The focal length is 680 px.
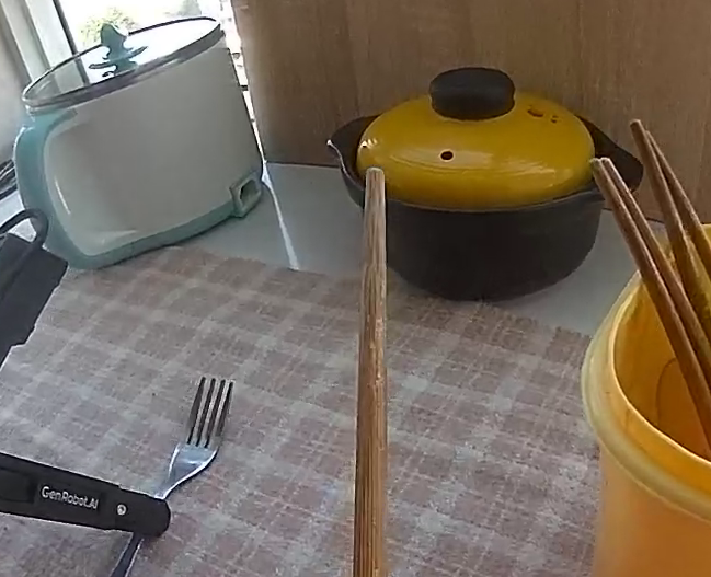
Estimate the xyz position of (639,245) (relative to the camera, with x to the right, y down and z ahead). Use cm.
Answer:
(7.9, -1.5, 17.9)

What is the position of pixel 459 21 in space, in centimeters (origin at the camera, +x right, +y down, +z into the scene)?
(7.3, -19.9, 46.3)

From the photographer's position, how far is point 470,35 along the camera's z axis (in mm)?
465

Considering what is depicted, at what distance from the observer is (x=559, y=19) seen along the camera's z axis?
424 millimetres

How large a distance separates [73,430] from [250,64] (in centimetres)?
35.4

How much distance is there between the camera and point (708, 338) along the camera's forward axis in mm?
189

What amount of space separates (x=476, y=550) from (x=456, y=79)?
0.266 m

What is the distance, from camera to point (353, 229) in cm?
50.2

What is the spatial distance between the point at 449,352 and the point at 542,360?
52 millimetres

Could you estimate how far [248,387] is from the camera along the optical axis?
1.250 feet

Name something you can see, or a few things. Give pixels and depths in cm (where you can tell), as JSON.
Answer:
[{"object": "yellow lid", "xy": [474, 191], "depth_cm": 36.2}, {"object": "wooden chopstick", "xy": [370, 410]}, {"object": "fork", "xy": [192, 453], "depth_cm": 34.5}]

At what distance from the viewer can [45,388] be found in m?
0.419

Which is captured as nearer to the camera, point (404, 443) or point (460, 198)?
point (404, 443)

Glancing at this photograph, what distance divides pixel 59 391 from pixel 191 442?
123mm

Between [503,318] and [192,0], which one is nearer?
[503,318]

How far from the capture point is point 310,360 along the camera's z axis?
0.389 meters

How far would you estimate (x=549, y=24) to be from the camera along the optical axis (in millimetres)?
430

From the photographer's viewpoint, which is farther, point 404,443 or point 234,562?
point 404,443
